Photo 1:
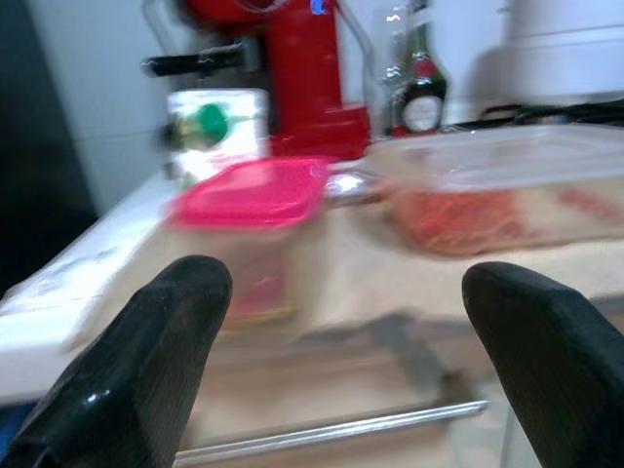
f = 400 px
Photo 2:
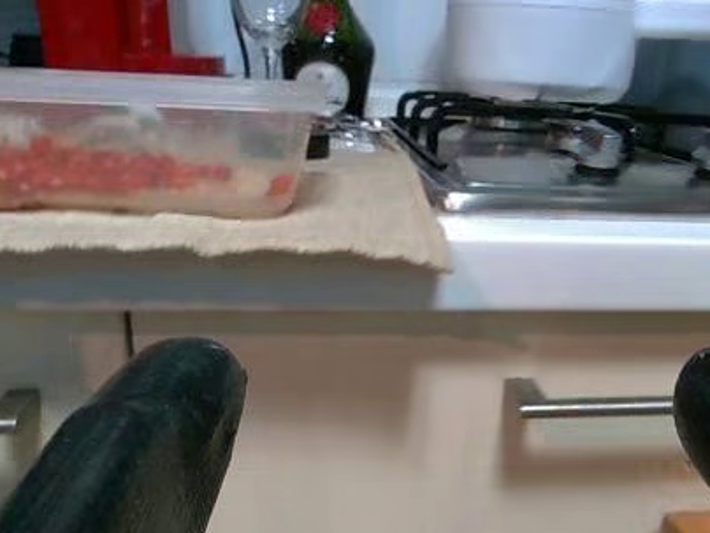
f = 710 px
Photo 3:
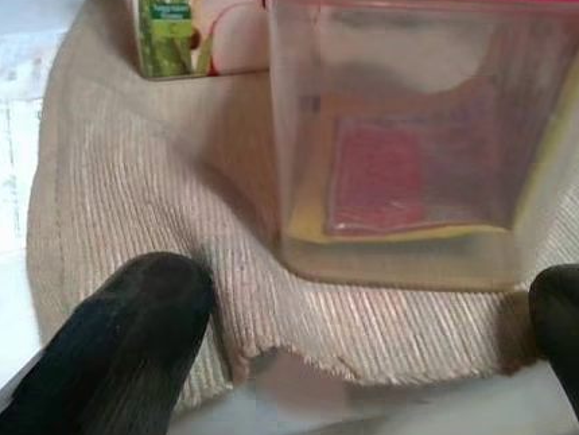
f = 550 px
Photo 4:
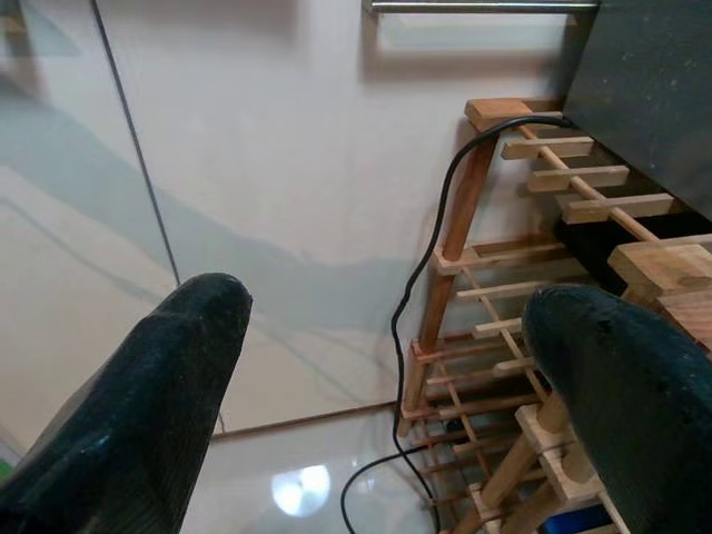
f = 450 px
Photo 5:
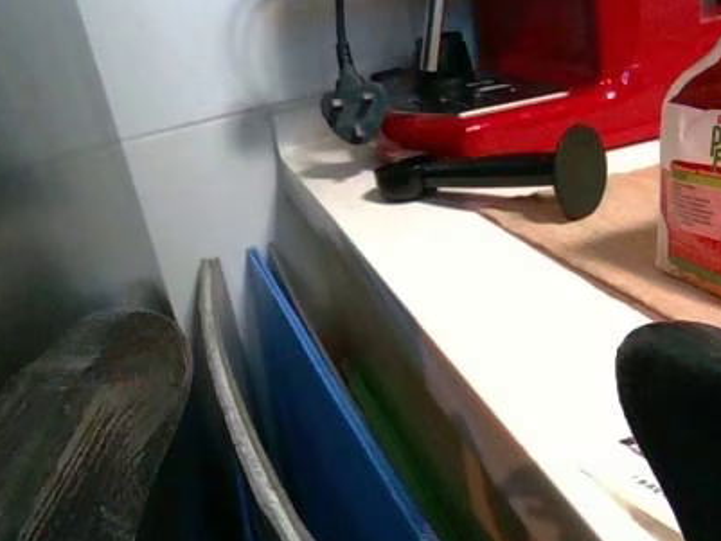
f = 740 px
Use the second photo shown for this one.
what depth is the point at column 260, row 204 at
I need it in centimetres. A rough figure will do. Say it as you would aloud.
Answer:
thirty-four centimetres
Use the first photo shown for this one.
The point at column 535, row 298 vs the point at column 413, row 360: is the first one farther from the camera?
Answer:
no
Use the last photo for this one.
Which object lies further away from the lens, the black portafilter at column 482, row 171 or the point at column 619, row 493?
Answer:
the black portafilter at column 482, row 171
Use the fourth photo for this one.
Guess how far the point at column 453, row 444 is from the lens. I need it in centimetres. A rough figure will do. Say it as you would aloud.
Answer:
seventy-seven centimetres
